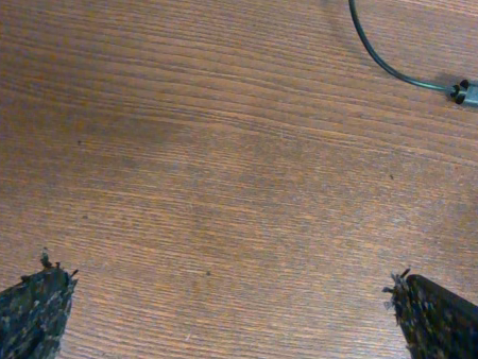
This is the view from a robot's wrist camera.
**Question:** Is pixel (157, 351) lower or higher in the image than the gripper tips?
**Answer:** lower

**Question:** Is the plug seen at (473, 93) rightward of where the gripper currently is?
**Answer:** yes

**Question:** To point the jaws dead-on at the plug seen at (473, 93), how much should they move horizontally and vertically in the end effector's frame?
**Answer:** 142 millimetres right, then 21 millimetres up

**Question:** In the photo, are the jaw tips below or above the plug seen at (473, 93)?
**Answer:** below

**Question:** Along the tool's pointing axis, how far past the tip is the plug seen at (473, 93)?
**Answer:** 137 millimetres

